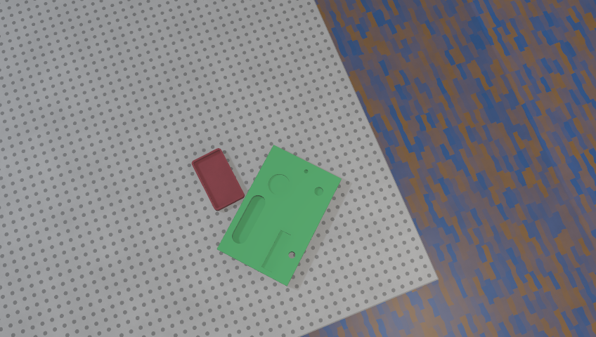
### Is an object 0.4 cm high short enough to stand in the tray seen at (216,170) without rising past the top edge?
yes

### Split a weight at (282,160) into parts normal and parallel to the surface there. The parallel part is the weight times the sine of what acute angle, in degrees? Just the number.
0

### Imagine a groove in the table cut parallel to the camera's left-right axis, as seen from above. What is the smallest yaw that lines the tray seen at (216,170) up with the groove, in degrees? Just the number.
62

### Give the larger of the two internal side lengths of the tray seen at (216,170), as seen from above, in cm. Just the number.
9.1

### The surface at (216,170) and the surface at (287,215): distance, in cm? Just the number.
14.8

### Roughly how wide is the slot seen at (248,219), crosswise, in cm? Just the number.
2.6

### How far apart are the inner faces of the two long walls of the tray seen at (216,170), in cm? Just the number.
5.0

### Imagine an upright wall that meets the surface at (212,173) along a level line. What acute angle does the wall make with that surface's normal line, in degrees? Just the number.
0

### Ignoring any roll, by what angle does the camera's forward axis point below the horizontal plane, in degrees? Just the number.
77

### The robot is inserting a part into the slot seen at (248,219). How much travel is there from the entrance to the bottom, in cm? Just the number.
1.2

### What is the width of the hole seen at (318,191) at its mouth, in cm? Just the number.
1.5

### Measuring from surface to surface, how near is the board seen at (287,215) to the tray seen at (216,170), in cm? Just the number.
0.4

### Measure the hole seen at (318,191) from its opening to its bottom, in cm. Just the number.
0.5

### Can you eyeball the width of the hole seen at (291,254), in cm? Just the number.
1.1

